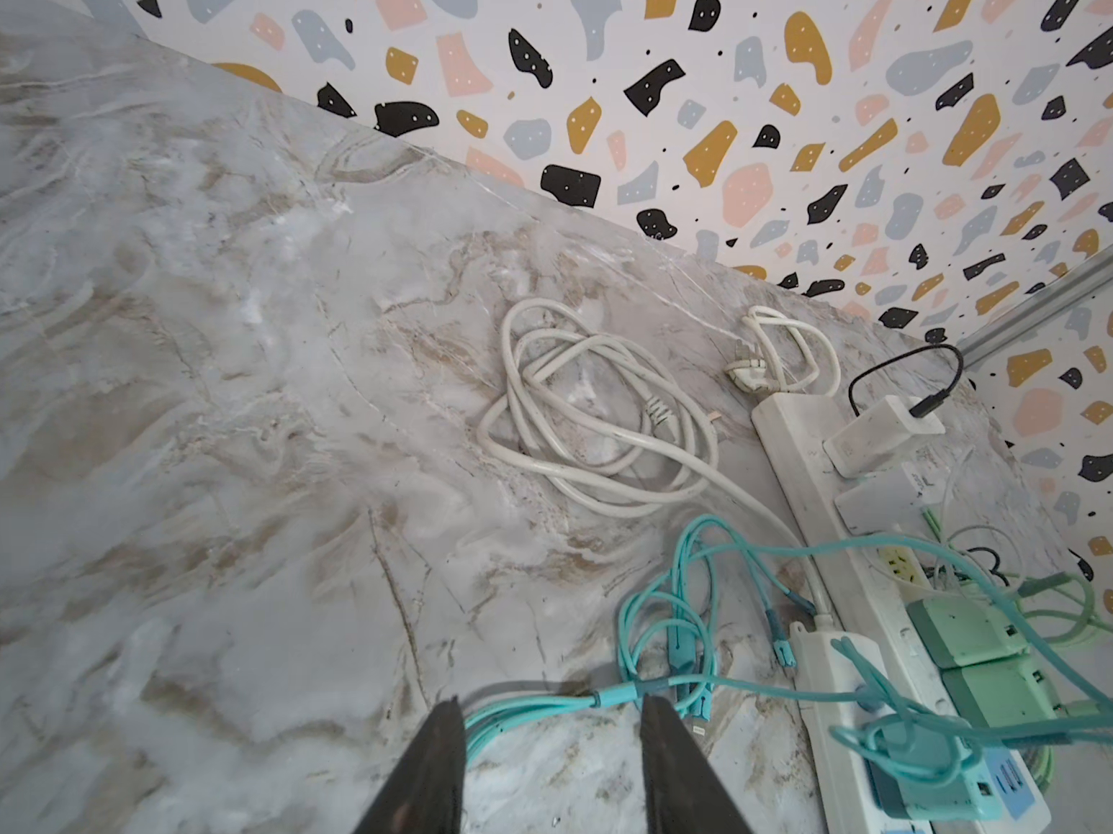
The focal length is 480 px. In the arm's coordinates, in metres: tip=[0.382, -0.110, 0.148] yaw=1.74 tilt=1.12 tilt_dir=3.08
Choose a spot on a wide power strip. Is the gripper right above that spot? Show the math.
Wide power strip: pixel (797, 421)
Where the gripper would land: (414, 762)
Gap right in the image ≈ 0.253 m
Gap up in the image ≈ 0.217 m
Image right, in the arm's axes = (cos(yaw), sin(yaw)) = (cos(1.74), sin(1.74)) = (-0.168, 0.986)
Image up, in the arm's axes = (-sin(yaw), cos(yaw)) = (-0.986, -0.168)
Move = gap right · image right + gap up · image up = 0.253 · (-0.168, 0.986) + 0.217 · (-0.986, -0.168) = (-0.256, 0.213) m
Goal = tip + move = (0.382, -0.110) + (-0.256, 0.213) = (0.126, 0.103) m
Length of the move = √((-0.256)² + 0.213²) = 0.333 m
Lined up (within 0.02 m)? 0.333 ≥ 0.02, so no
